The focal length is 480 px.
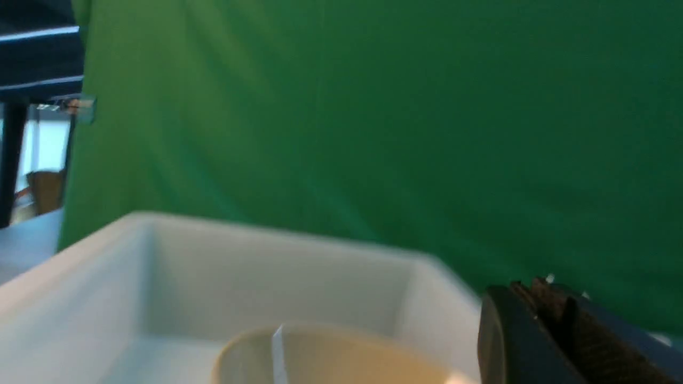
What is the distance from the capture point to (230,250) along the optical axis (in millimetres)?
583

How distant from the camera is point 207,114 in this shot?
675 mm

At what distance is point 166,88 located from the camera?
2.206 ft

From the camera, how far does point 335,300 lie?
0.585 m

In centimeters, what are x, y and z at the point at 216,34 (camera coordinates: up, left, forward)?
(22.4, 17.5, 66.4)

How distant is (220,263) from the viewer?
0.587 m

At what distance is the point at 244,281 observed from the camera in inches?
23.14

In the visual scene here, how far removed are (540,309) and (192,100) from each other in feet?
2.113

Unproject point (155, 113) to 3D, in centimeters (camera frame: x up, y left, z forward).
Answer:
(11.8, 26.3, 67.6)

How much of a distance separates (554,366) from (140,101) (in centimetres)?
69.2

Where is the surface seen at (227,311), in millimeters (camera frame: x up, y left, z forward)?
(-139, 142, 591)

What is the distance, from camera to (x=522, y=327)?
95 millimetres

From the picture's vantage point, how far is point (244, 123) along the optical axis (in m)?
0.676

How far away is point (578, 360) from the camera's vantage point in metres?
0.090

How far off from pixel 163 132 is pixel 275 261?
0.258 m

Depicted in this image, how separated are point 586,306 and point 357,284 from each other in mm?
489

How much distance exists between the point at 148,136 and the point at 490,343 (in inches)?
25.94
